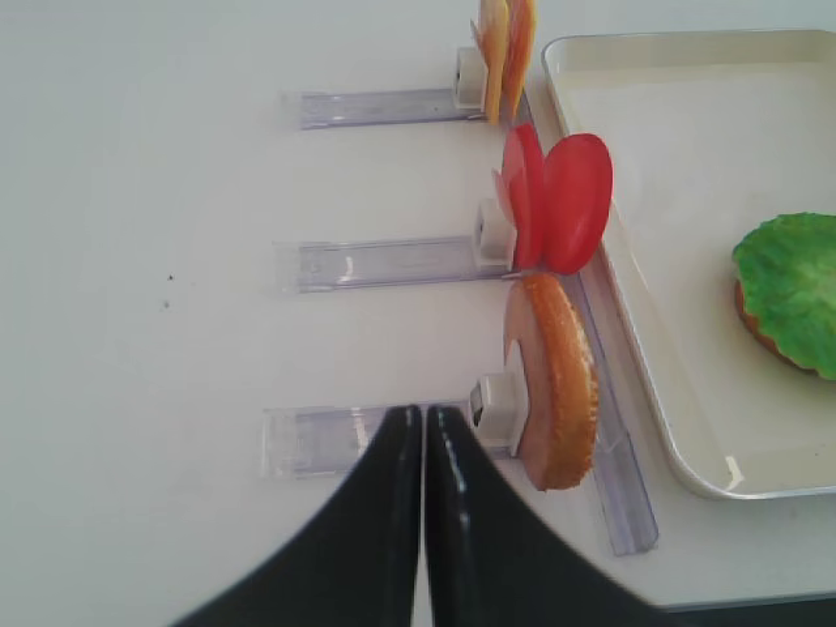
What's the distance from the claw tips to the red tomato slice near (x=579, y=166)?
Answer: around 10.0 inches
